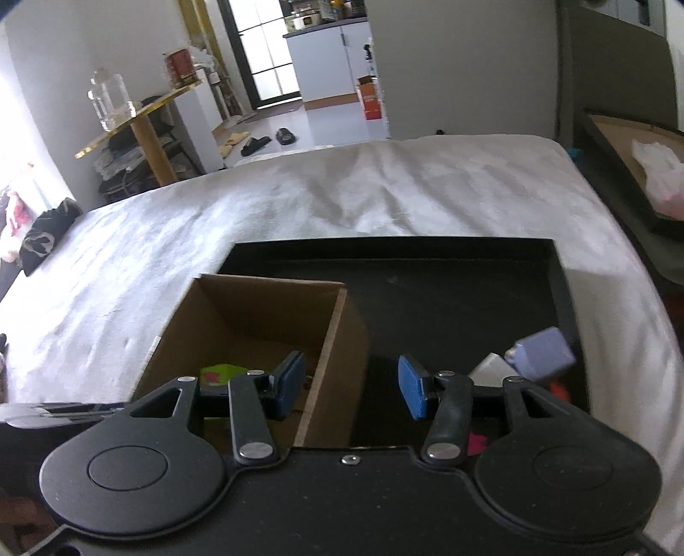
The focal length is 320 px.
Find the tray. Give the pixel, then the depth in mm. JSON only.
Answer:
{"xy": [449, 300], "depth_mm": 301}

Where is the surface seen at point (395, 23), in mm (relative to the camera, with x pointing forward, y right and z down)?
(994, 183, -1072)

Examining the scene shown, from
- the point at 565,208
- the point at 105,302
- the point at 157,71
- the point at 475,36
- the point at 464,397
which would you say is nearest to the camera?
the point at 464,397

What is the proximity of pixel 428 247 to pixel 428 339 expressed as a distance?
0.104m

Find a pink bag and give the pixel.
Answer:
[658,180]

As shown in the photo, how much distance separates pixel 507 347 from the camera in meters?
0.254

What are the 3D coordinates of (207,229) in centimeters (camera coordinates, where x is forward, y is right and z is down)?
(51.9, -25.4, -9.1)

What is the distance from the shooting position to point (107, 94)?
0.589 metres

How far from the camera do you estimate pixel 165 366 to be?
21.9cm

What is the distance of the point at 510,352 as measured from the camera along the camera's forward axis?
0.237 metres

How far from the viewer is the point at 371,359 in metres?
0.276

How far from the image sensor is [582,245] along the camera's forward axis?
31.1 cm

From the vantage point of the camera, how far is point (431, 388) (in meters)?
0.091

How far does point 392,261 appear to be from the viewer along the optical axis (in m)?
0.350

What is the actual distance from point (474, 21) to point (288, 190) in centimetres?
118.2

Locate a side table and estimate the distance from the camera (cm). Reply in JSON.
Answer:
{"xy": [141, 124], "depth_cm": 80.6}

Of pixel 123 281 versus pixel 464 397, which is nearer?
pixel 464 397

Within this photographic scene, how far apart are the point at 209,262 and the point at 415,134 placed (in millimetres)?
1298

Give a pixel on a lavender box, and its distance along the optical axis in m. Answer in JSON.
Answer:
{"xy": [543, 353], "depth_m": 0.204}

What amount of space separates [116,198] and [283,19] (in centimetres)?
220.4

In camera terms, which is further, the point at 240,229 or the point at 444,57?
the point at 444,57
